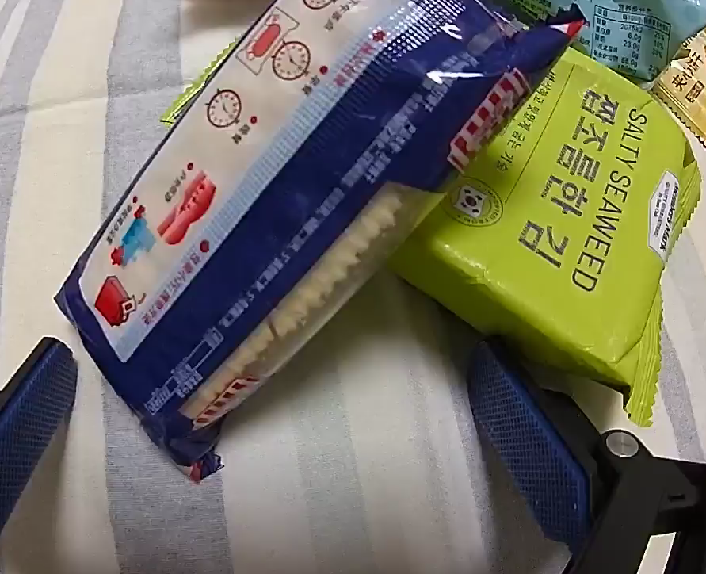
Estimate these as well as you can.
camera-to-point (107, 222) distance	4 inches
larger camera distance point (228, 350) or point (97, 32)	point (97, 32)
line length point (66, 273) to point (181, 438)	2 inches
